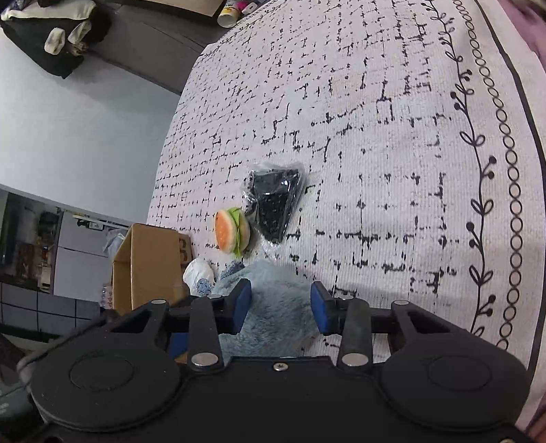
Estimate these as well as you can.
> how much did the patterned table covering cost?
Can't tell from the photo
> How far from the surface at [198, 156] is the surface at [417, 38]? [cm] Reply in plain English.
A straight line from the surface at [417, 38] to the surface at [198, 156] would be 38 centimeters long.
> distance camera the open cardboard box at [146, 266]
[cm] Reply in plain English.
The estimated depth of the open cardboard box at [146, 266] from the camera is 31 centimeters.
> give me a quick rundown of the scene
A black gripper reaches in from the bottom over a table covered in a white cloth with dark script-like marks and a vine and chain border. A crumpled grey-blue item sits at the gripper, with a dark item in clear wrap and a small orange, white and green item just beyond it. An open cardboard box is on the left, and dark clothing is in the top left corner.
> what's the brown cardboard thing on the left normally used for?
Storing or shipping things
